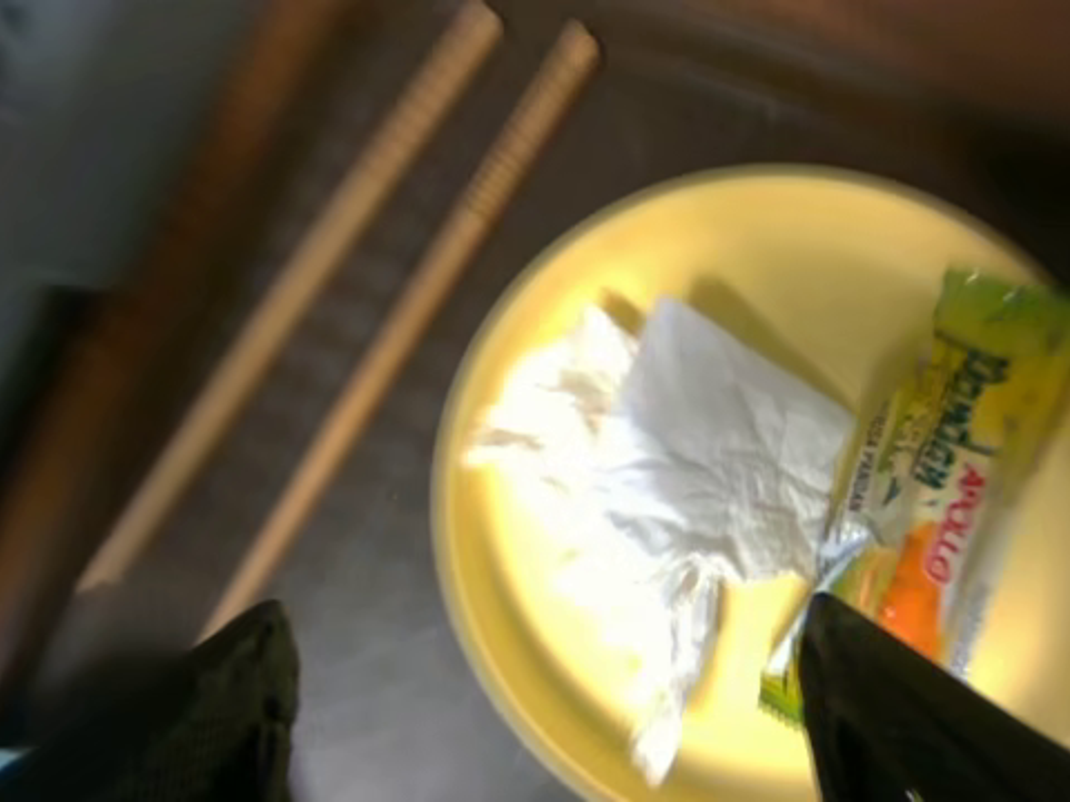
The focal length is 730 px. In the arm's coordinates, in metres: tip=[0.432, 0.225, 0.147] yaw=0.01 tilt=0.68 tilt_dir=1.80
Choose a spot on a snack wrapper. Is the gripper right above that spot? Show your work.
Snack wrapper: at (957, 431)
Where the gripper would land: (607, 612)
Offset right in the picture ~ 0.095 m
Offset up in the picture ~ 0.049 m
Picture right, in the arm's axes = (cos(yaw), sin(yaw)) = (cos(0.01), sin(0.01)) = (1.000, 0.010)
Picture up, in the arm's axes = (-sin(yaw), cos(yaw)) = (-0.010, 1.000)
Move = offset right * picture right + offset up * picture up = 0.095 * (1.000, 0.010) + 0.049 * (-0.010, 1.000) = (0.095, 0.050) m
Target = tip + move = (0.432, 0.225) + (0.095, 0.050) = (0.527, 0.275) m
Length of the move = sqrt(0.095**2 + 0.050**2) = 0.107 m
Lined up (within 0.02 m)? 0.107 >= 0.02, so no
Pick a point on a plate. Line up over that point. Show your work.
Plate: at (803, 252)
Where the gripper would land: (607, 612)
Offset right in the picture ~ 0.061 m
Offset up in the picture ~ 0.105 m
Picture right, in the arm's axes = (cos(yaw), sin(yaw)) = (cos(0.01), sin(0.01)) = (1.000, 0.010)
Picture up, in the arm's axes = (-sin(yaw), cos(yaw)) = (-0.010, 1.000)
Move = offset right * picture right + offset up * picture up = 0.061 * (1.000, 0.010) + 0.105 * (-0.010, 1.000) = (0.060, 0.106) m
Target = tip + move = (0.432, 0.225) + (0.060, 0.106) = (0.492, 0.331) m
Length of the move = sqrt(0.060**2 + 0.106**2) = 0.122 m
Lined up before moving (within 0.02 m)? 0.122 >= 0.02, so no
